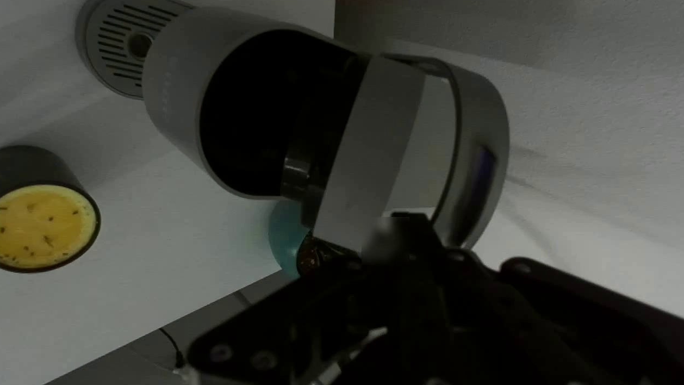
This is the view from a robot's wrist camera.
Prompt: How do pixel (x=138, y=132) and pixel (x=410, y=206) compare, which is closer to the camera? Format: JSON
Response: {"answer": "pixel (x=410, y=206)"}

Prompt: How far from the camera would you say pixel (x=138, y=201) is in metres? Format: JSON
Response: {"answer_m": 0.500}

Prompt: Between pixel (x=586, y=365) and pixel (x=651, y=72), what's closest to the camera? Format: JSON
Response: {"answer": "pixel (x=586, y=365)"}

Prompt: How far is pixel (x=138, y=132) located from pixel (x=420, y=41) in metres? Format: JSON
Response: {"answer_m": 0.497}

Prompt: Guess how far pixel (x=195, y=233) is from the lens. [metres] Format: JSON
Response: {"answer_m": 0.574}

Prompt: Next, the distance between pixel (x=410, y=206) and pixel (x=651, y=72). [metres] Format: JSON
Response: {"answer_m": 0.487}

Prompt: What's the 3D distance pixel (x=195, y=233) to pixel (x=586, y=365) in metres? Format: JSON
Response: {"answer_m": 0.561}

